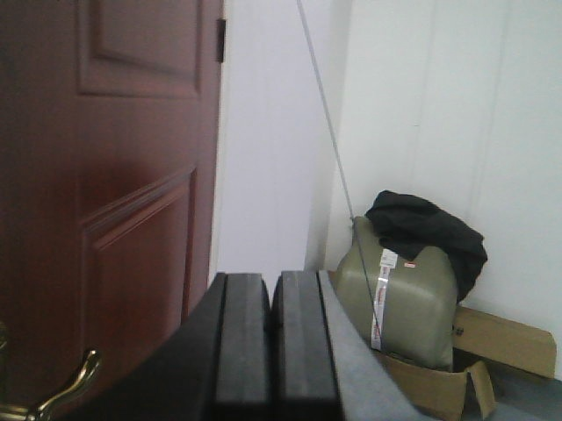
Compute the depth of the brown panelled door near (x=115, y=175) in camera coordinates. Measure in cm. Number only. 55.1
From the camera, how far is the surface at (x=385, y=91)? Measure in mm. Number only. 2552
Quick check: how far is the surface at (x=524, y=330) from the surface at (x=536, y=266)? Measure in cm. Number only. 34.0
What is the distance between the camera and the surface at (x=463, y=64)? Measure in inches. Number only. 91.6
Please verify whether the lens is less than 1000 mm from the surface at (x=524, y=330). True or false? false
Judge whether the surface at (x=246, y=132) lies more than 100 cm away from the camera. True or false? true
